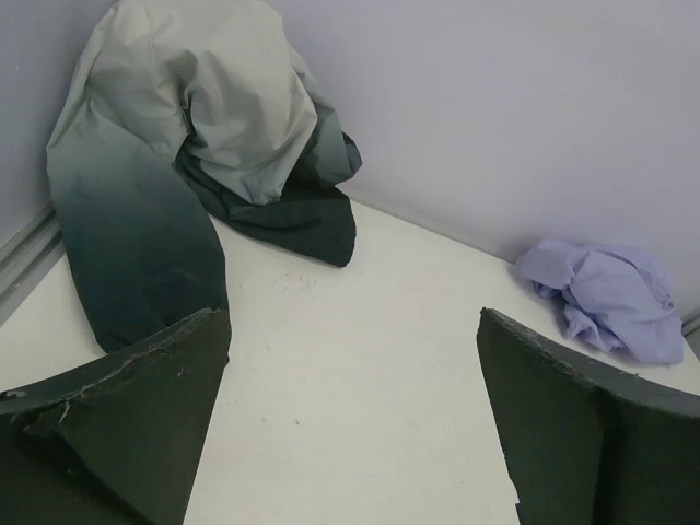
**I want to know how far the point at (503, 499) is from the camera.**
47.2 centimetres or so.

**please estimate depth for the point at (58, 254)**
The point at (58, 254) sits about 46.9 centimetres away.

**Would you say the point at (604, 92) is behind the point at (58, 74), depth-wise, from the camera's view?**
yes

**distance from camera to the point at (104, 348)?**
About 39.6 centimetres from the camera.

**Pick the nearer of the point at (91, 243) and the point at (422, 126).**
The nearer one is the point at (91, 243).

